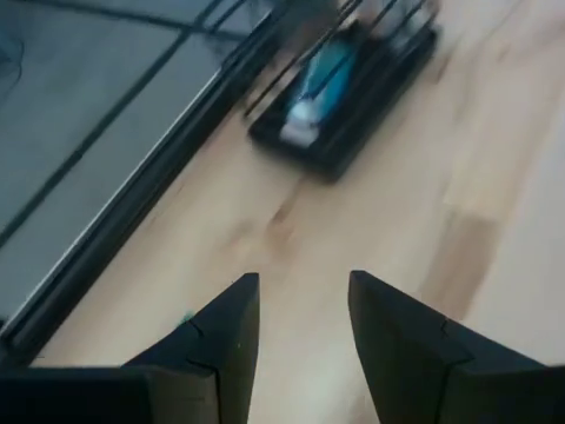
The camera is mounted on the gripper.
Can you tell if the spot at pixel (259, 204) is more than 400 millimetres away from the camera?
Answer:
No.
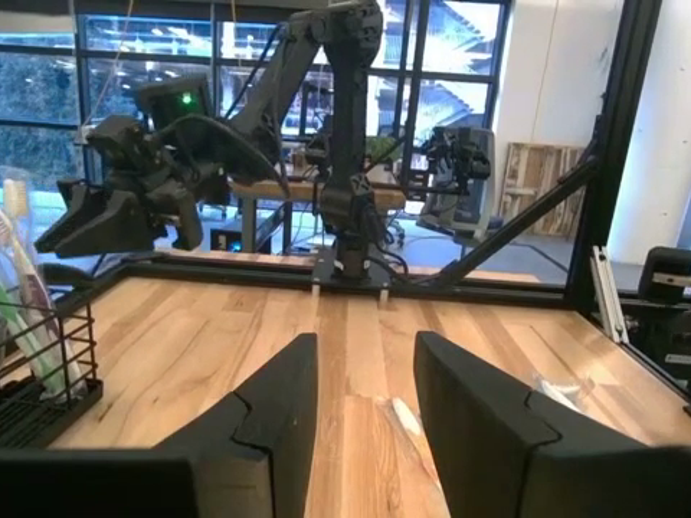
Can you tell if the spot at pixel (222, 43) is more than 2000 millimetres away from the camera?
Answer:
Yes.
